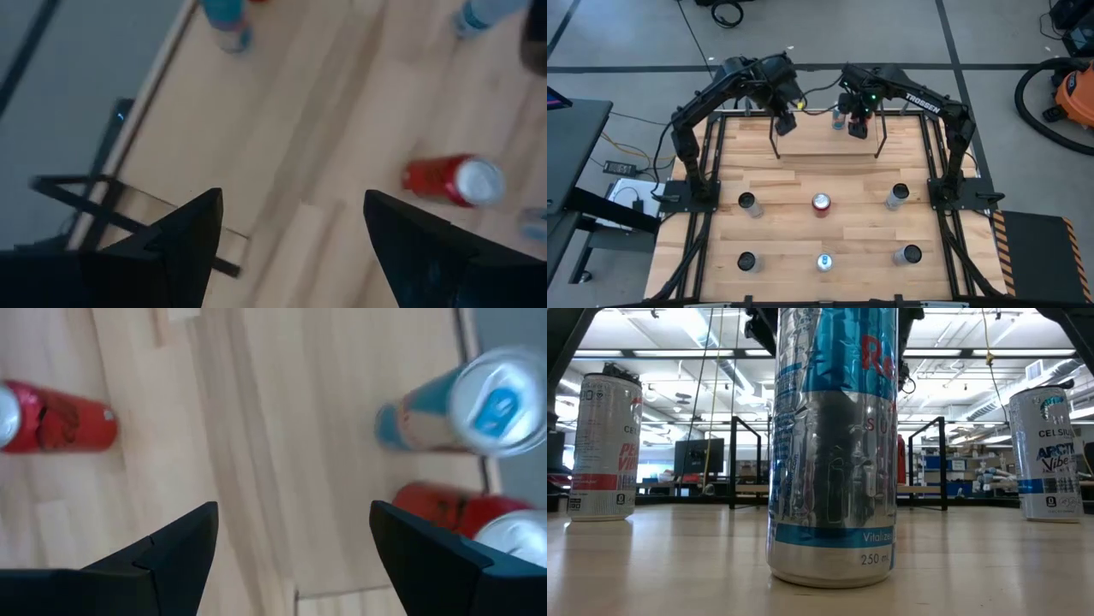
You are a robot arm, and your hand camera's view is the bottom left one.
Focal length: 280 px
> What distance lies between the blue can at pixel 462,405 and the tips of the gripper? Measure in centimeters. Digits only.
10.3
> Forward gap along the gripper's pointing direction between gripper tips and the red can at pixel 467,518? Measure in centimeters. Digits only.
4.6
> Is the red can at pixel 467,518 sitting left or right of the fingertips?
right
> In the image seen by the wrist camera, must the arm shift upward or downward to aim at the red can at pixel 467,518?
down
